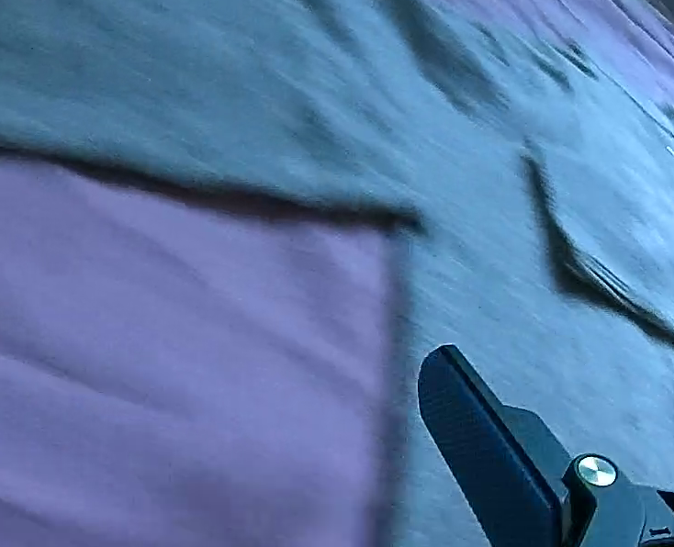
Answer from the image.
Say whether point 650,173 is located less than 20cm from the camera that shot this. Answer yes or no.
No
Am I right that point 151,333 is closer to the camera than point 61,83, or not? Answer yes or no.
Yes
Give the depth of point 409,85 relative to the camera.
It's about 23.3cm away.
